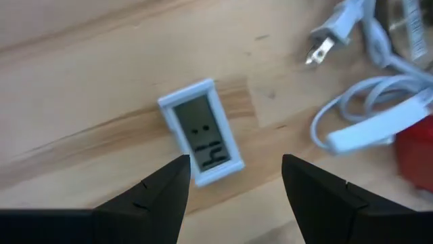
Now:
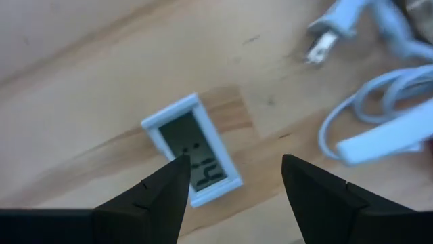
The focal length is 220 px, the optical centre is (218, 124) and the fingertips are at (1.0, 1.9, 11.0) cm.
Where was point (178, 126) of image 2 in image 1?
[192, 107]
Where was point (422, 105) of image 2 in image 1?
[396, 106]
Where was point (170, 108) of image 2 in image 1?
[187, 89]
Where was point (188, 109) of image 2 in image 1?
[203, 92]
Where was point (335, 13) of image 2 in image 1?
[336, 23]
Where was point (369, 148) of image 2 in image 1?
[355, 138]
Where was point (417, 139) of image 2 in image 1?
[392, 133]
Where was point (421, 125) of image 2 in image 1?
[396, 122]
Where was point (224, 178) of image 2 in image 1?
[227, 160]
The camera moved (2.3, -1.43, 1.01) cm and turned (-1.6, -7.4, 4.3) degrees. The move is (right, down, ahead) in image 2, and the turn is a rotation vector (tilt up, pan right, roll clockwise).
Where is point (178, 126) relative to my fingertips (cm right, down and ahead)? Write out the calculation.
Same point in image 1: (192, 107)
Lens distortion: small
With the camera's turn undone = (192, 107) rotated by (1.6, 7.4, -4.3) degrees = (219, 102)
Parallax in x = 219 - 178 = 41 px
Pixels from centre = 219 - 218 = 1 px
Depth = (focal length × move right - pixels from centre × move ahead) / parallax = (220 × 2.3 - 1 × 1.01) / 41 = (506 - 1.01) / 41 = 504.99 / 41 = 12.3 cm
Right of the camera = (x - centre x) × depth / focal length = (178 - 218) × 12.3 / 220 = -2.2 cm
Down from the camera = (y - centre y) × depth / focal length = (126 - 124) × 12.3 / 220 = 0.1 cm
Offset = (right, down, depth) - fingertips = (-2.2, 0.1, 12.3) - (1.0, 1.9, 11.0) = (-3.2, -1.8, 1.3) cm
Between the fingers? no
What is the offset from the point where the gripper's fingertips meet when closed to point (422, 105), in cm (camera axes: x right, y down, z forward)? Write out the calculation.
Same point in image 1: (396, 106)
Lens distortion: small
With the camera's turn undone = (396, 106) rotated by (1.6, 7.4, -4.3) degrees = (447, 81)
Parallax in x = 447 - 422 = 25 px
Pixels from centre = 447 - 218 = 229 px
Depth = (focal length × move right - pixels from centre × move ahead) / parallax = (220 × 2.3 - 229 × 1.01) / 25 = (506 - 231.29) / 25 = 274.71 / 25 = 11.0 cm
Right of the camera = (x - centre x) × depth / focal length = (422 - 218) × 11.0 / 220 = 10.2 cm
Down from the camera = (y - centre y) × depth / focal length = (105 - 124) × 11.0 / 220 = -0.9 cm
Offset = (right, down, depth) - fingertips = (10.2, -0.9, 11.0) - (1.0, 1.9, 11.0) = (9.2, -2.8, 0.0) cm
Between the fingers? no
